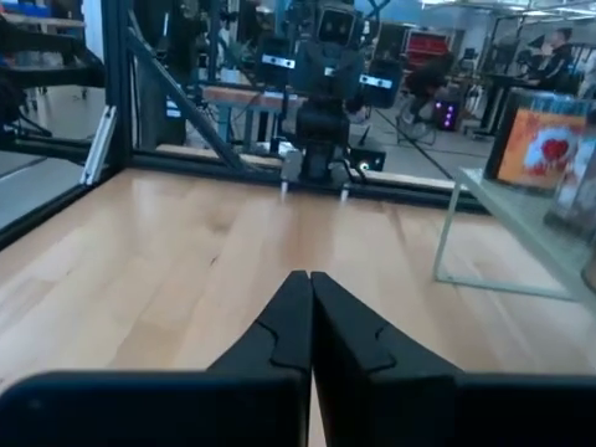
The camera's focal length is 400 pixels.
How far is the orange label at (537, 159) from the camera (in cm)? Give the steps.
Actual size ≈ 6.5 cm
Endpoints: (530, 185), (552, 113)
Apparent size = √((552 - 530)² + (185 - 113)²) = 75 px
Depth = focal length · actual size / apparent size = 400 · 6.5 / 75 = 34.7 cm
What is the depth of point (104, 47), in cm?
68.5
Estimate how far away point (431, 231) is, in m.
0.620
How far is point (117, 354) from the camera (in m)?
0.322
